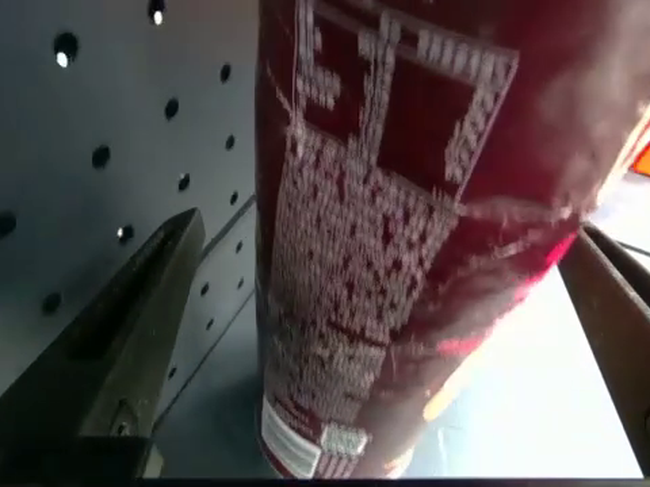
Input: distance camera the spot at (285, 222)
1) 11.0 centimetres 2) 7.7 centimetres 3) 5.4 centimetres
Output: 2)
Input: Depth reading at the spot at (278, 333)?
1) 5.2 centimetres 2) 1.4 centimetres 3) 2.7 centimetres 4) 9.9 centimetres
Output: 4)
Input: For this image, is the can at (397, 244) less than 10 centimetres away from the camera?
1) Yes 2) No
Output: 1)
